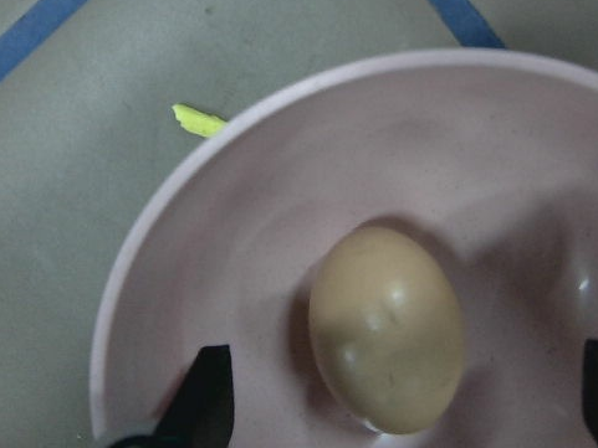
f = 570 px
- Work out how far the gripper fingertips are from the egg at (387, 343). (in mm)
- approx 13 mm
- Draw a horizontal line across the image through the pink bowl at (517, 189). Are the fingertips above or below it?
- The fingertips appear below the pink bowl at (517, 189) in the image.
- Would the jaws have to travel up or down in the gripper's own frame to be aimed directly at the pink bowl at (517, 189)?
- Shift up.
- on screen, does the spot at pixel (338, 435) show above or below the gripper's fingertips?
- The spot at pixel (338, 435) appears below the gripper's fingertips in the image.
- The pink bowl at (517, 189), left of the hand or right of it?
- For the pink bowl at (517, 189), it's right.
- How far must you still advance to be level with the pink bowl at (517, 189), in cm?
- 1.4 cm from the fingertips.
